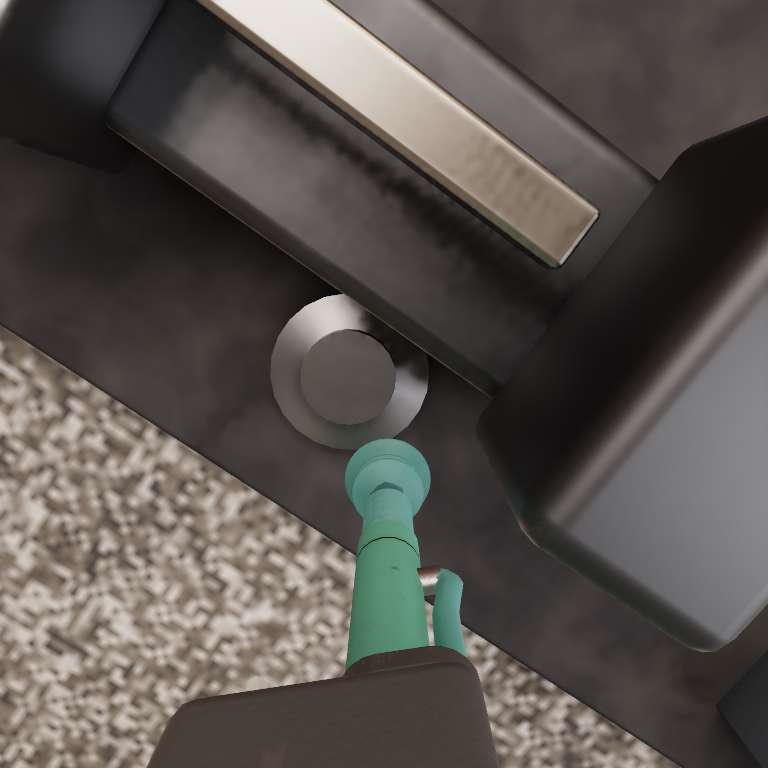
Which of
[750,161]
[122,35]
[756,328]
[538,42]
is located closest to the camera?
[756,328]

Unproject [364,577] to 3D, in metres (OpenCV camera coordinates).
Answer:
(-0.005, 0.048, 0.146)

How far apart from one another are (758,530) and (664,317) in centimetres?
6.6

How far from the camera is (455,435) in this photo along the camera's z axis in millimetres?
352

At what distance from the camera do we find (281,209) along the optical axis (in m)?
0.254

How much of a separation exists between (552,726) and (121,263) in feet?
1.332

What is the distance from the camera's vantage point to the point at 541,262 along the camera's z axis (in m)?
0.201

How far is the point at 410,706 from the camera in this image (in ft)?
0.177

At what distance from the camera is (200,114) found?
0.247 m

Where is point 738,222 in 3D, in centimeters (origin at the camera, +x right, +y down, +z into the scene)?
(9.9, -4.5, 16.5)

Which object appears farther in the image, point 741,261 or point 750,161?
point 750,161

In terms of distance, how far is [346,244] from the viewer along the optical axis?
10.12 inches

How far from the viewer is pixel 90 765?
41.5 centimetres

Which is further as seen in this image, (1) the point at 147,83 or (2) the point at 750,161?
(1) the point at 147,83

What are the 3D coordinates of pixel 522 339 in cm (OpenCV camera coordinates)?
(6.2, -2.0, 26.5)

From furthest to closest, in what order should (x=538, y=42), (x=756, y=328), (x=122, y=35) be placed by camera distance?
1. (x=538, y=42)
2. (x=122, y=35)
3. (x=756, y=328)

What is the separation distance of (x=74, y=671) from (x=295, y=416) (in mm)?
242

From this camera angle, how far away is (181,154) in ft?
0.821

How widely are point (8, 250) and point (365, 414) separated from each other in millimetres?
219

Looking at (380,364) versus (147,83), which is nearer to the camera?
(147,83)

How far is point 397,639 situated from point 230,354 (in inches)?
9.88

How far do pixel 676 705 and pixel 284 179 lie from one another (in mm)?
401

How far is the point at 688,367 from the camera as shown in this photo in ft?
0.525
